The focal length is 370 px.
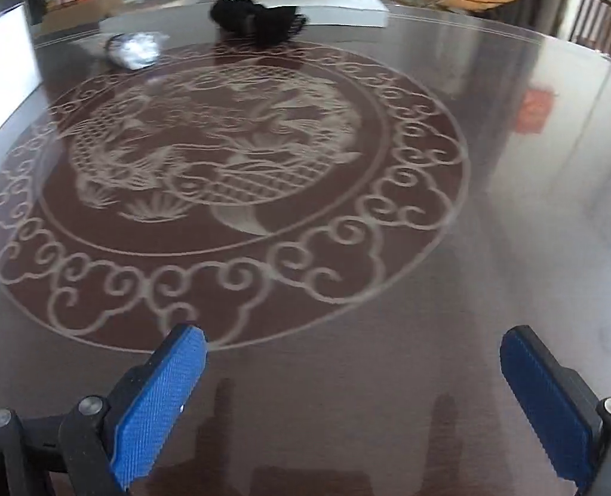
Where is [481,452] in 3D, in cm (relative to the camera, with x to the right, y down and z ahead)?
(5.6, 7.1, 10.0)

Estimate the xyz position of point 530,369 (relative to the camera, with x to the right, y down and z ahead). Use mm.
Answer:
(61, 35, 84)

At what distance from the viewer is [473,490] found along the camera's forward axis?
9.2cm

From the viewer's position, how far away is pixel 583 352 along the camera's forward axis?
0.12m

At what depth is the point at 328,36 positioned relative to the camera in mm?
321

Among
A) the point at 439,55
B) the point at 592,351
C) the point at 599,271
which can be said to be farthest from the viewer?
the point at 439,55

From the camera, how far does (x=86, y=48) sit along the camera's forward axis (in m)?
0.34

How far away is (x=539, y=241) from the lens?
0.516ft

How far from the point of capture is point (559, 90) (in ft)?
0.92

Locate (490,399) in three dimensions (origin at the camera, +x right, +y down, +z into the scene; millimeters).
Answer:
(64, 56, 112)

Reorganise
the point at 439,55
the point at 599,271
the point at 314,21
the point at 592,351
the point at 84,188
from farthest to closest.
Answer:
the point at 314,21, the point at 439,55, the point at 84,188, the point at 599,271, the point at 592,351

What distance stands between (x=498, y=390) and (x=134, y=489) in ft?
0.43

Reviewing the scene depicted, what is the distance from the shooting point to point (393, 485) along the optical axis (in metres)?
0.10

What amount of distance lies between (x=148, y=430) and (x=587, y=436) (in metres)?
0.10

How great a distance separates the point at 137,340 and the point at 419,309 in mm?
109

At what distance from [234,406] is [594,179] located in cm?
25.5

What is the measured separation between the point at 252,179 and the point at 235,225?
3.0 centimetres

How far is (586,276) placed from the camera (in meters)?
0.14

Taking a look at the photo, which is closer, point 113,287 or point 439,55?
point 113,287

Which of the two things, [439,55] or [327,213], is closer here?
[327,213]

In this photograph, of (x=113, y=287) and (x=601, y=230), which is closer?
(x=113, y=287)

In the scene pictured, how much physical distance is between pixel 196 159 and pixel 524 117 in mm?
238

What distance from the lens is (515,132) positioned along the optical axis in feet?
0.72
